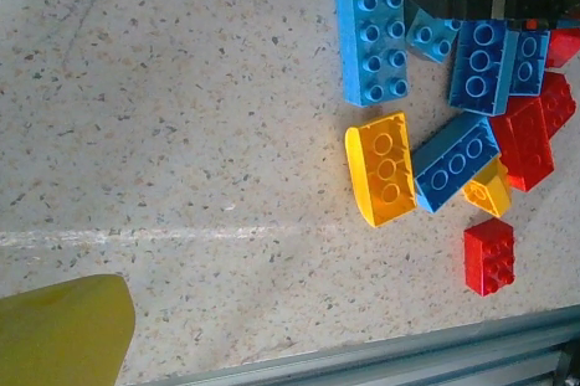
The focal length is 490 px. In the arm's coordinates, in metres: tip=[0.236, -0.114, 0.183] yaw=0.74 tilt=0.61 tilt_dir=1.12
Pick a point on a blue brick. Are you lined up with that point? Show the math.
Blue brick: at (371, 29)
Spot straight below the gripper: (180, 121)
Offset right in the image ≈ 0.096 m
Offset up in the image ≈ 0.043 m
Image right, in the arm's axes = (cos(yaw), sin(yaw)) = (cos(0.74), sin(0.74)) = (0.738, 0.674)
Image up, in the arm's axes = (-sin(yaw), cos(yaw)) = (-0.674, 0.738)
Move = offset right × image right + offset up × image up = 0.096 × (0.738, 0.674) + 0.043 × (-0.674, 0.738) = (0.042, 0.096) m
New position = tip + move = (0.236, -0.114) + (0.042, 0.096) = (0.278, -0.018) m
Length of the move = √(0.042² + 0.096²) = 0.105 m
Lined up (within 0.02 m)? 0.105 ≥ 0.02, so no
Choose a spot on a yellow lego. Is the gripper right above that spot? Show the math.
Yellow lego: at (378, 147)
Spot straight below the gripper: (180, 121)
Offset right in the image ≈ 0.102 m
Offset up in the image ≈ -0.024 m
Image right, in the arm's axes = (cos(yaw), sin(yaw)) = (cos(0.74), sin(0.74)) = (0.738, 0.674)
Image up, in the arm's axes = (-sin(yaw), cos(yaw)) = (-0.674, 0.738)
Move = offset right × image right + offset up × image up = 0.102 × (0.738, 0.674) + (-0.024) × (-0.674, 0.738) = (0.091, 0.051) m
New position = tip + move = (0.236, -0.114) + (0.091, 0.051) = (0.327, -0.063) m
Length of the move = √(0.091² + 0.051²) = 0.104 m
Lined up (within 0.02 m)? 0.104 ≥ 0.02, so no
